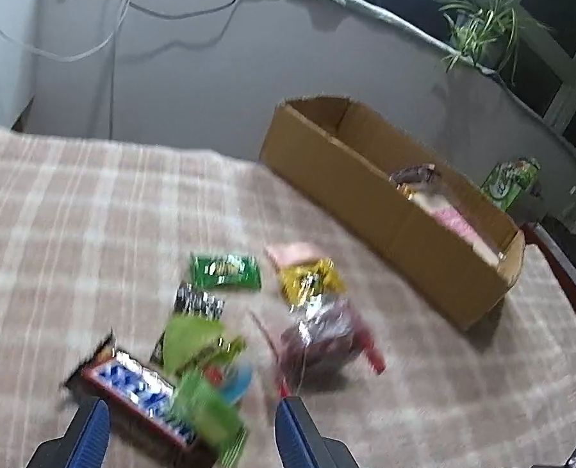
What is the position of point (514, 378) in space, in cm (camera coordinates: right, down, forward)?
(21.6, 11.6, 30.2)

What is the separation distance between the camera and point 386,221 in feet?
1.051

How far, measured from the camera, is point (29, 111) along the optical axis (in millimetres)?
612

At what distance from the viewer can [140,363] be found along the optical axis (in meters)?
0.155

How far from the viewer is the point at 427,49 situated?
0.744 metres

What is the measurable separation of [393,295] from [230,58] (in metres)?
0.553

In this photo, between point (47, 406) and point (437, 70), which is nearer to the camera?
point (47, 406)

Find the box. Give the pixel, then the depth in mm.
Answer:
(385, 204), 315 mm

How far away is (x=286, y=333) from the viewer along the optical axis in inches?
7.81

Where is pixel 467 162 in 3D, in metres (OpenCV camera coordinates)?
(0.488, -0.204, 0.974)

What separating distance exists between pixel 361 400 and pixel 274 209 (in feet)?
0.549

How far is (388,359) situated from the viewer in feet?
0.818

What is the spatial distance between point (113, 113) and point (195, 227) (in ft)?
1.759

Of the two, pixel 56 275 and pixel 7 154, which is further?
pixel 7 154

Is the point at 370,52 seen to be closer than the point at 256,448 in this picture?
No

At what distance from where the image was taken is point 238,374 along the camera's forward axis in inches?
6.89

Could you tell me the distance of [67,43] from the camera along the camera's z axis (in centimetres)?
56.2

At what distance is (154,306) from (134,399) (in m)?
0.072
